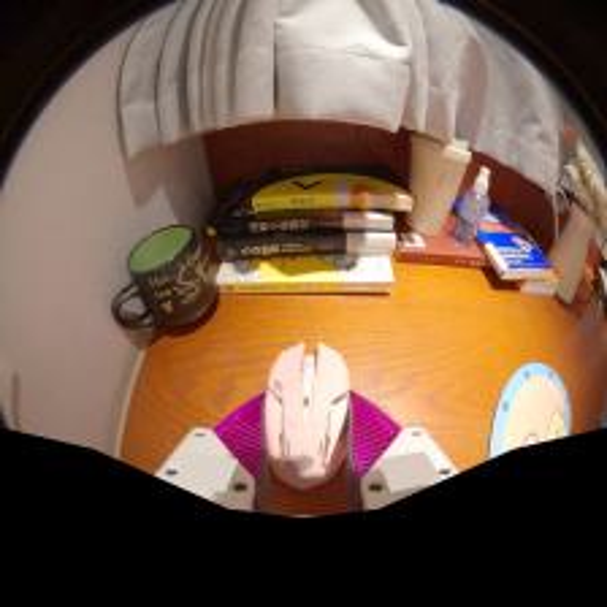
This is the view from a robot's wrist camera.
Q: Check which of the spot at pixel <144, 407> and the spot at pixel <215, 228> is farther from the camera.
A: The spot at pixel <215, 228>.
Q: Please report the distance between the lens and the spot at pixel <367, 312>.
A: 261 mm.
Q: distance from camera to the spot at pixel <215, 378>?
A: 216 mm.
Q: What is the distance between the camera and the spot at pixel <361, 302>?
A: 272 mm.
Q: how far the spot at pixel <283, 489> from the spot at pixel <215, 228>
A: 295 mm.
